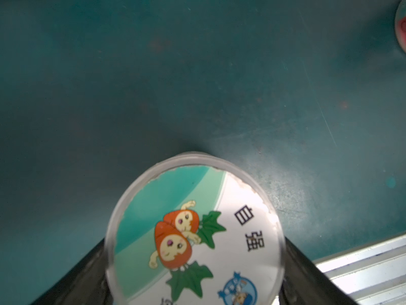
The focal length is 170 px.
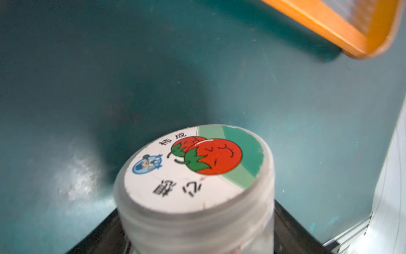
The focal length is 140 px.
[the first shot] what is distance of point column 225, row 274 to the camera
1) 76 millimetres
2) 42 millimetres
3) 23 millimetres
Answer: 1
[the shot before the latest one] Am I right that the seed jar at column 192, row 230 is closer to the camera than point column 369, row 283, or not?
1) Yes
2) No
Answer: 1
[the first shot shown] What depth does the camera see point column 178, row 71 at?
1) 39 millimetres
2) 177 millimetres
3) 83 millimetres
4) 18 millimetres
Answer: 2
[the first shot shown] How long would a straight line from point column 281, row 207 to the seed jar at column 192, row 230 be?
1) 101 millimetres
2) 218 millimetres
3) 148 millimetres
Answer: 3
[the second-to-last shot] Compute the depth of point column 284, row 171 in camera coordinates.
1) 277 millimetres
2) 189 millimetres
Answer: 2
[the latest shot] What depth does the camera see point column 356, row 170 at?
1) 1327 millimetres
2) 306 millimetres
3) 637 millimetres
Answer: 2
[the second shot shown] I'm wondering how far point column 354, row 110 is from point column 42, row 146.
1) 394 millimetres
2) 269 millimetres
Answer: 1
